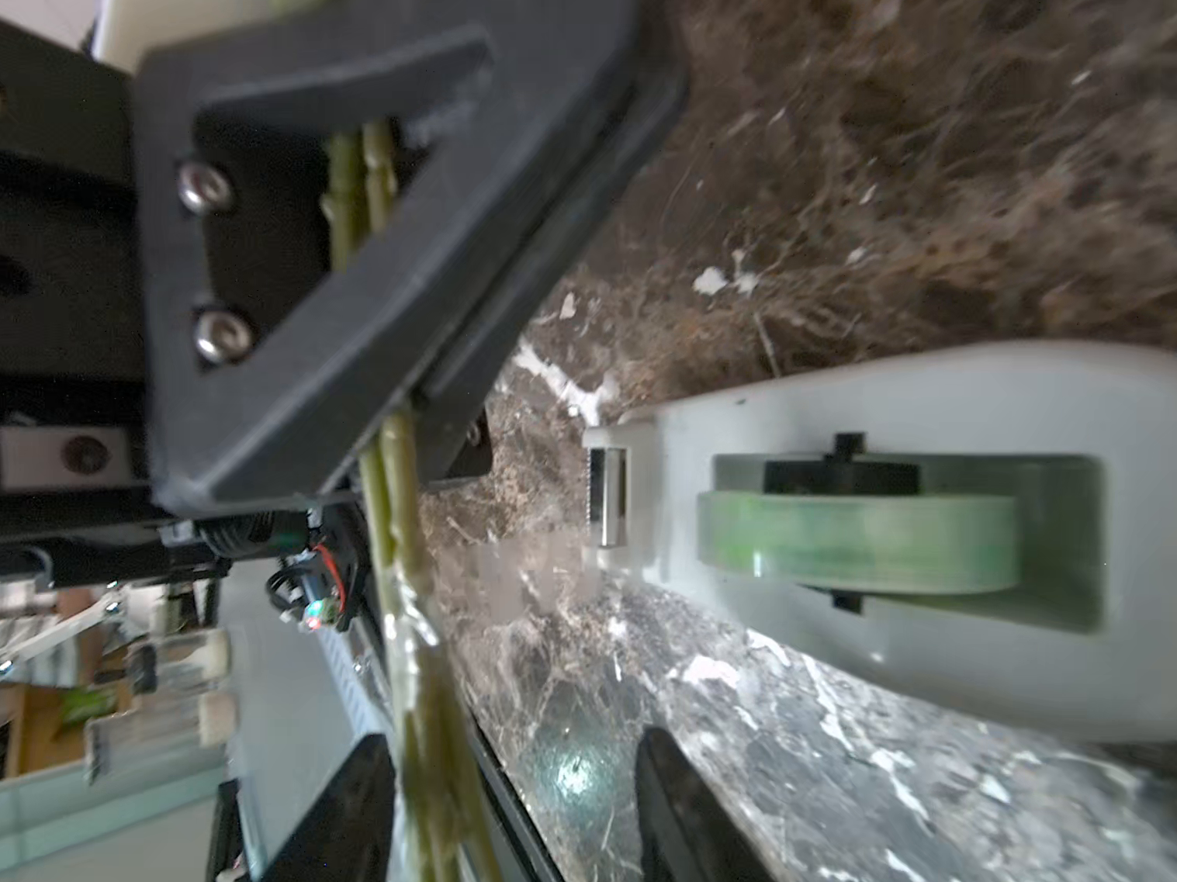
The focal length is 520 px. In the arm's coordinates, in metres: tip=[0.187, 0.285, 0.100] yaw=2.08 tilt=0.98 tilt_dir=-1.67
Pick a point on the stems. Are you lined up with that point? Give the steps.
Stems: at (424, 763)
Spot straight below the gripper: (759, 656)
Offset right in the image ≈ 0.008 m (measured parallel to the ground, though from here the point appears left of the landing spot)
Offset up in the image ≈ 0.010 m (measured parallel to the ground, though from here the point appears below the landing spot)
Image right, in the arm's axes = (cos(yaw), sin(yaw)) = (cos(2.08), sin(2.08)) = (-0.487, 0.873)
Image up, in the arm's axes = (-sin(yaw), cos(yaw)) = (-0.873, -0.487)
Move = offset right · image right + offset up · image up = 0.008 · (-0.487, 0.873) + 0.010 · (-0.873, -0.487) = (-0.013, 0.002) m
New position = tip + move = (0.187, 0.285) + (-0.013, 0.002) = (0.174, 0.287) m
Length of the move = √((-0.013)² + 0.002²) = 0.013 m
Lined up (within 0.02 m)? 0.013 < 0.02, so yes
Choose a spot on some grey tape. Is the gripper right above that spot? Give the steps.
Grey tape: at (899, 524)
Spot straight below the gripper: (759, 656)
Offset right in the image ≈ 0.048 m
Offset up in the image ≈ 0.042 m
Image right, in the arm's axes = (cos(yaw), sin(yaw)) = (cos(2.08), sin(2.08)) = (-0.487, 0.873)
Image up, in the arm's axes = (-sin(yaw), cos(yaw)) = (-0.873, -0.487)
Move = offset right · image right + offset up · image up = 0.048 · (-0.487, 0.873) + 0.042 · (-0.873, -0.487) = (-0.060, 0.021) m
New position = tip + move = (0.187, 0.285) + (-0.060, 0.021) = (0.127, 0.306) m
Length of the move = √((-0.060)² + 0.021²) = 0.064 m
Lined up (within 0.02 m)? 0.064 ≥ 0.02, so no
